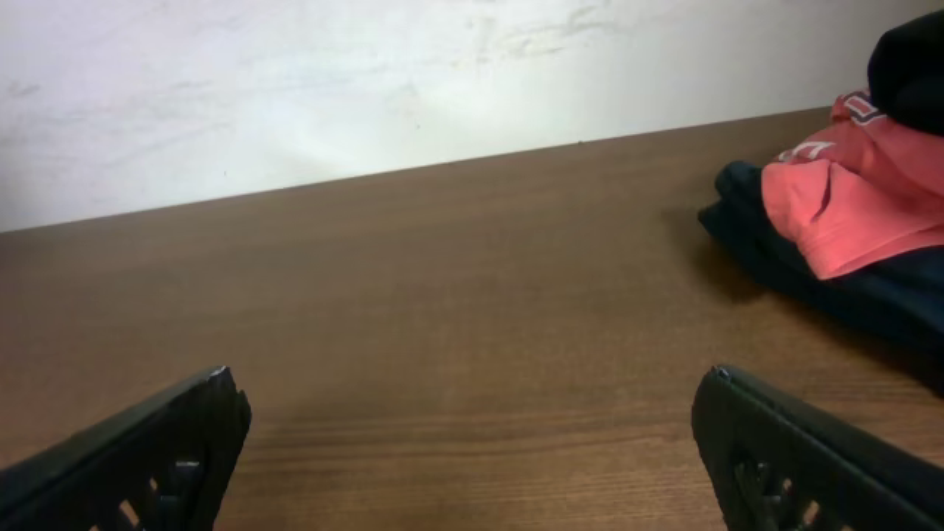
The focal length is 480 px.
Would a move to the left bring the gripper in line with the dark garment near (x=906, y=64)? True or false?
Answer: false
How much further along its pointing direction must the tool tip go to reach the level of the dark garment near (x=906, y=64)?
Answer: 0.216 m
